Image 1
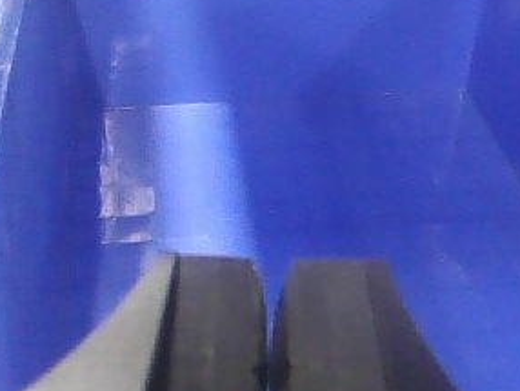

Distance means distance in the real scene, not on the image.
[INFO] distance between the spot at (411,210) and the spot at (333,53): 14.6 cm.
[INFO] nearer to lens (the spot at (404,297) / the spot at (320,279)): The spot at (320,279).
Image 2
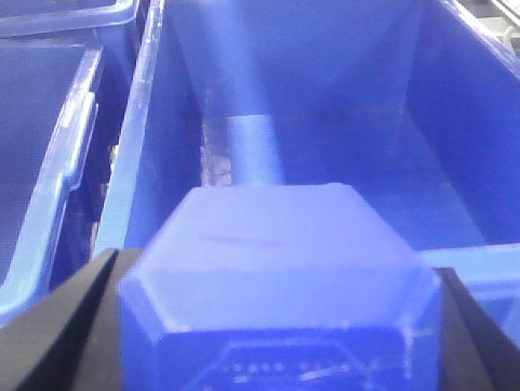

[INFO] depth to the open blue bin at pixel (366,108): 74.4 cm.
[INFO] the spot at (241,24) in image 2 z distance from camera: 66.5 cm.
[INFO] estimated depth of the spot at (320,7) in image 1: 65.5 cm.
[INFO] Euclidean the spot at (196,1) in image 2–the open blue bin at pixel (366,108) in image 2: 27.2 cm.
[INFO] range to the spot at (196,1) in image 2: 64.6 cm.
